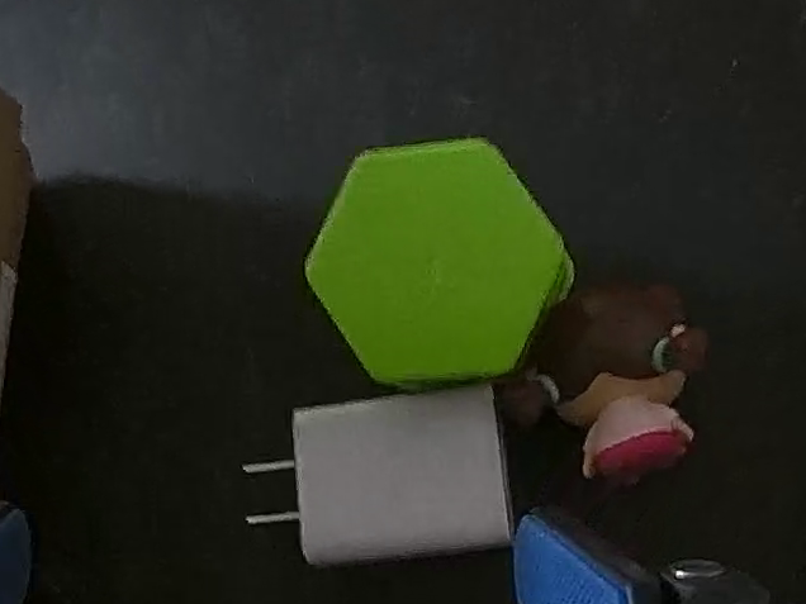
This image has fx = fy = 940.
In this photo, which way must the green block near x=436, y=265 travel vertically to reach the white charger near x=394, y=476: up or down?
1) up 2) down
2
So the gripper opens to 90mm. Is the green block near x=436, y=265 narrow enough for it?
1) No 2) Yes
2
